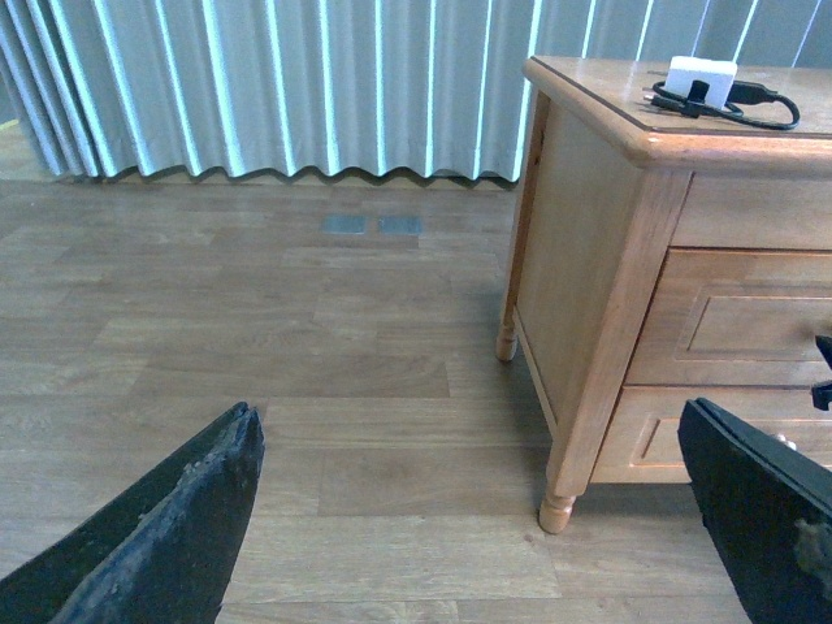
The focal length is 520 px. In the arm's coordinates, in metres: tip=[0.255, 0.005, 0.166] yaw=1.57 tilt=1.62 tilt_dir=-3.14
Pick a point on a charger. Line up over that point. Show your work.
Charger: at (701, 81)
Spot straight below the gripper: below the image
Gap right in the image ≈ 0.208 m
Gap up in the image ≈ 0.349 m
Image right, in the arm's axes = (cos(yaw), sin(yaw)) = (cos(1.57), sin(1.57)) = (0.001, 1.000)
Image up, in the arm's axes = (-sin(yaw), cos(yaw)) = (-1.000, 0.001)
Move = gap right × image right + gap up × image up = 0.208 × (0.001, 1.000) + 0.349 × (-1.000, 0.001) = (-0.349, 0.208) m
Goal = tip + move = (0.255, 0.005) + (-0.349, 0.208) = (-0.094, 0.213) m
Distance to move = √((-0.349)² + 0.208²) = 0.406 m
Lined up to begin with (within 0.02 m)? 0.406 ≥ 0.02, so no
